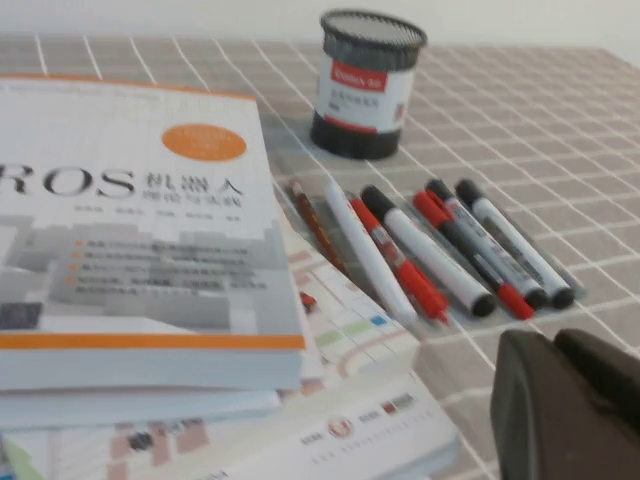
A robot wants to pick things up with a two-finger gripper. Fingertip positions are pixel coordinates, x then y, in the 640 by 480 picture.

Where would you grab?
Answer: [[445, 250], [532, 234]]

